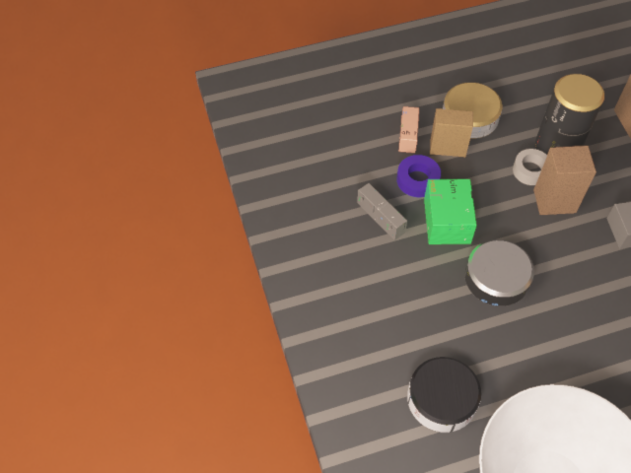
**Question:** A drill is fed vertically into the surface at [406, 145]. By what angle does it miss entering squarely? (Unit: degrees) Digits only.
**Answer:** 90

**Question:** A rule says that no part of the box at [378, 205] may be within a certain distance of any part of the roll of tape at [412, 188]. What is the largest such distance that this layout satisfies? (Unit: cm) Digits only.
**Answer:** 4.4

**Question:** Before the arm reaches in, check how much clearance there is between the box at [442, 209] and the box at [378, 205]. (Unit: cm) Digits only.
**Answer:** 3.1

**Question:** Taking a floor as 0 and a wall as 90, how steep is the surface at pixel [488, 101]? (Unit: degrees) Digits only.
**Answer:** 0

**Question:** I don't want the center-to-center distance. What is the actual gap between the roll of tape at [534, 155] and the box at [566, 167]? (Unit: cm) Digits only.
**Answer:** 0.8

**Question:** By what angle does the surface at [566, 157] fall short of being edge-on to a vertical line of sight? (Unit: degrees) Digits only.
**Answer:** 90

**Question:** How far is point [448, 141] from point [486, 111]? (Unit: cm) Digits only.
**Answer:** 8.0

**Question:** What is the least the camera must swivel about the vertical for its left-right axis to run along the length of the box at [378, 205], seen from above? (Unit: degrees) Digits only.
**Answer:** 51

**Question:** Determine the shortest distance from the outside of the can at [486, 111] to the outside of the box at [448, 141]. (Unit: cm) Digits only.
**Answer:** 0.5

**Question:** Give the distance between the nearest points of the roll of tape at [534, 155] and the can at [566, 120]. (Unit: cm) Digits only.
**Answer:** 0.5

